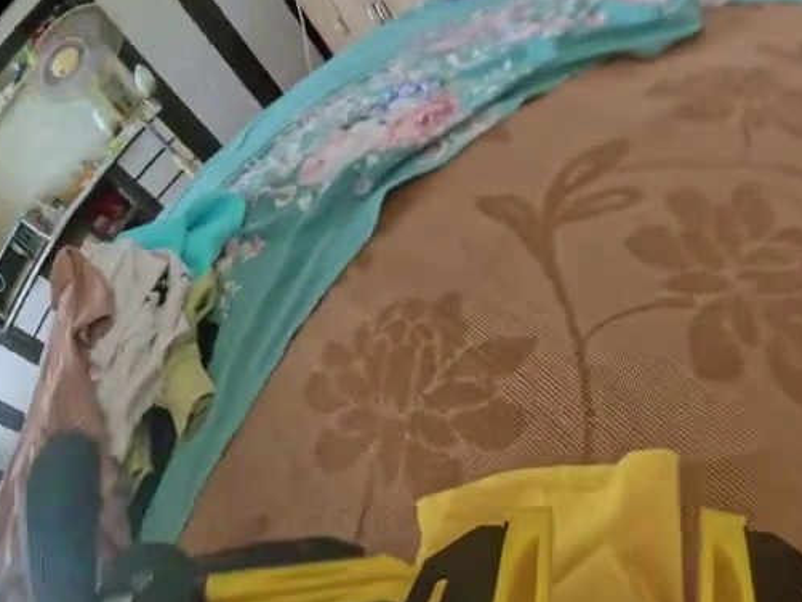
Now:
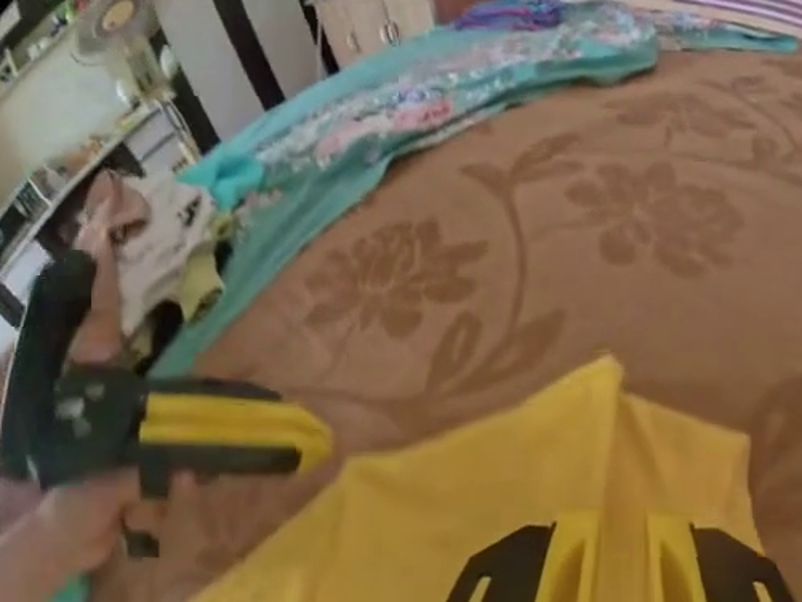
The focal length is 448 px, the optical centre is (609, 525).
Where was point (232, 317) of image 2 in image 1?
[229, 438]
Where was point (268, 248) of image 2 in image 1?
[255, 335]
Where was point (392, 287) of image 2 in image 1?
[414, 413]
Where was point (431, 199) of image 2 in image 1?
[446, 256]
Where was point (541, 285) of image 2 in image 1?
[618, 424]
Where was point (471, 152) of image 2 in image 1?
[488, 175]
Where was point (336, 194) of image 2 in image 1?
[326, 248]
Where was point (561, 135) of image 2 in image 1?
[604, 141]
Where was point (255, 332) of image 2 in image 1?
[258, 463]
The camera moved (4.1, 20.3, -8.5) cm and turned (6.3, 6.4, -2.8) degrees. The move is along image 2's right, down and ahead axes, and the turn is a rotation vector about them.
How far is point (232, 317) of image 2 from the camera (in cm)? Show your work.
Same point in image 1: (229, 438)
Lens distortion: too large to triangulate
Estimated depth ~ 45.2 cm
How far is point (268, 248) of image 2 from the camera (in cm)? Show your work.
Same point in image 1: (255, 335)
Lens distortion: too large to triangulate
Estimated depth ~ 48.3 cm
